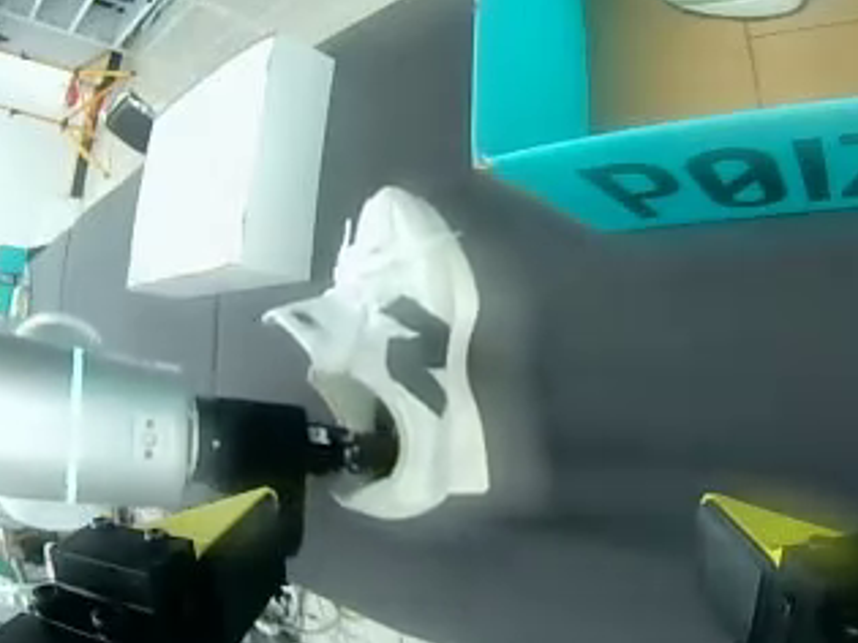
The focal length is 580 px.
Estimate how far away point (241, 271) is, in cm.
60.2
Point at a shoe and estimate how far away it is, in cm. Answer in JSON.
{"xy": [385, 336], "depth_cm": 44.2}
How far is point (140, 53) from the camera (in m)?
3.808
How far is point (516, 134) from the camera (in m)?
0.355
